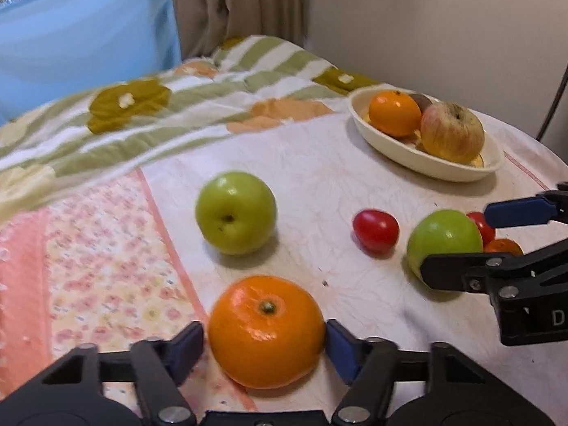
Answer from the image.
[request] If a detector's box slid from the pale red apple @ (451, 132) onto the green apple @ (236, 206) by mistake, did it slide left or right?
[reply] left
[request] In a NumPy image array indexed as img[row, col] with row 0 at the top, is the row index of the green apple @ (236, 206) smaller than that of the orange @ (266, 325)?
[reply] yes
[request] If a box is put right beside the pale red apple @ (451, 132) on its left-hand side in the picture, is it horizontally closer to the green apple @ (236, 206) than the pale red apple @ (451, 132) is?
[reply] yes
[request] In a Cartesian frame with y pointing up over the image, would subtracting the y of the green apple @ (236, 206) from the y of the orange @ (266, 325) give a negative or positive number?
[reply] negative
